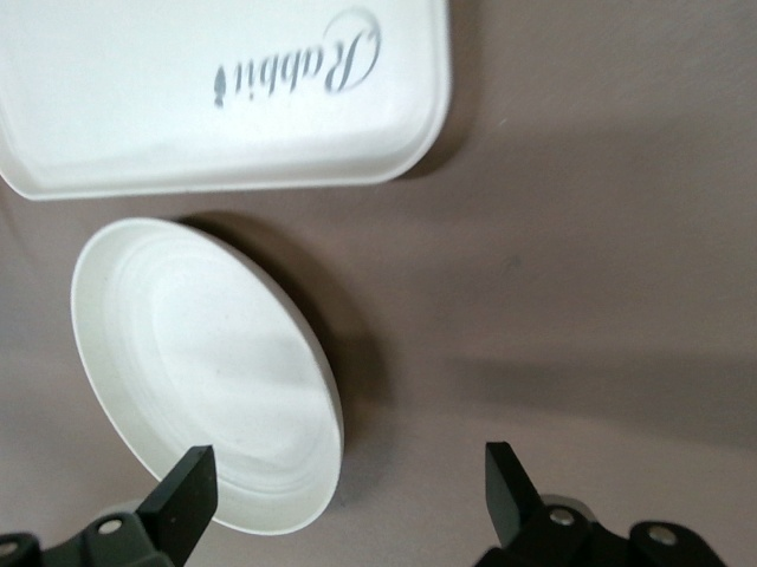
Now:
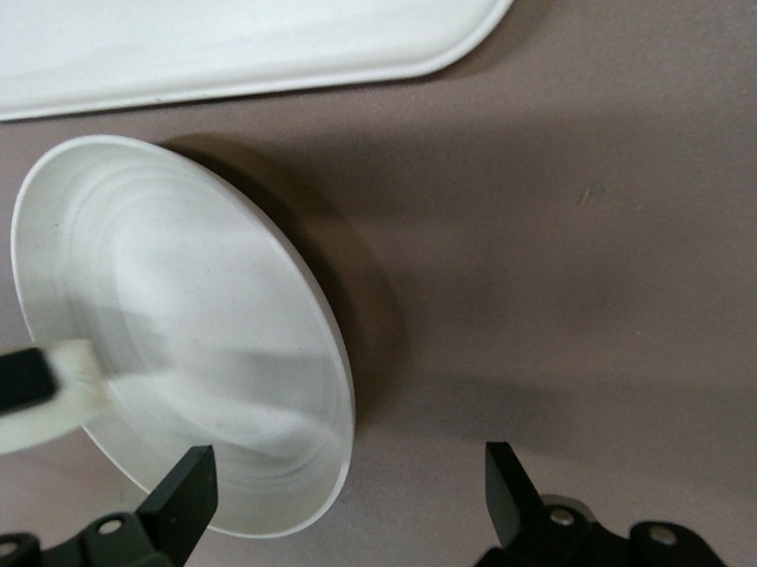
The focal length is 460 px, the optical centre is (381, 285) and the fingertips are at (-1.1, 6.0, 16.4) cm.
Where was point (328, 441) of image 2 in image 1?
[325, 450]
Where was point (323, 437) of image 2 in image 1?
[321, 447]
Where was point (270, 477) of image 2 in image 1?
[280, 484]
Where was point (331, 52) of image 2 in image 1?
[315, 160]
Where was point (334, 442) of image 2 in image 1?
[329, 450]
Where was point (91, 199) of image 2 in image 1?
[134, 259]
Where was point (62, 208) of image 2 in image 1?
[110, 267]
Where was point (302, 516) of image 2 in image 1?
[306, 514]
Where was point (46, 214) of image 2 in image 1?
[99, 272]
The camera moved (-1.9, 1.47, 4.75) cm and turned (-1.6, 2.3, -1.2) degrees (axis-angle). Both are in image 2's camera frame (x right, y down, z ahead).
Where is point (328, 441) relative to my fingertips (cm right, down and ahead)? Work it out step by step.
Match in image 1: (325, 450)
Lens distortion: small
Corrected for the turn = (325, 450) rotated by (1.6, -2.3, 1.2) degrees = (303, 435)
Parallax in x = 303 - 328 = -25 px
Pixels from centre = 303 - 381 = -78 px
Depth = (focal length · move right - pixels from centre · move ahead) / parallax = (460 · (-1.9) - (-78) · 4.75) / (-25) = (-874 - (-370.5)) / (-25) = -503.5 / (-25) = 20.1 cm
Right of the camera = (x - centre x) · depth / focal length = (328 - 381) · 20.1 / 460 = -2.3 cm
Down from the camera = (y - centre y) · depth / focal length = (441 - 285) · 20.1 / 460 = 6.8 cm
Offset = (right, down, depth) - fingertips = (-2.3, 6.8, 20.1) - (-1.1, 6.0, 16.4) = (-1.2, 0.8, 3.7) cm
Is that point where the fingertips would close? no
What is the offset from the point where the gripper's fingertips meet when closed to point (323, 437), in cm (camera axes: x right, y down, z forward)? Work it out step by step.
Match in image 1: (321, 447)
Lens distortion: small
Corrected for the turn = (321, 447) rotated by (1.6, -2.3, 1.2) degrees = (300, 432)
Parallax in x = 300 - 323 = -23 px
Pixels from centre = 300 - 381 = -81 px
Depth = (focal length · move right - pixels from centre · move ahead) / parallax = (460 · (-1.9) - (-81) · 4.75) / (-23) = (-874 - (-384.75)) / (-23) = -489.25 / (-23) = 21.3 cm
Right of the camera = (x - centre x) · depth / focal length = (323 - 381) · 21.3 / 460 = -2.7 cm
Down from the camera = (y - centre y) · depth / focal length = (437 - 285) · 21.3 / 460 = 7.0 cm
Offset = (right, down, depth) - fingertips = (-2.7, 7.0, 21.3) - (-1.1, 6.0, 16.4) = (-1.6, 1.0, 4.9) cm
Is that point where the fingertips would close? no
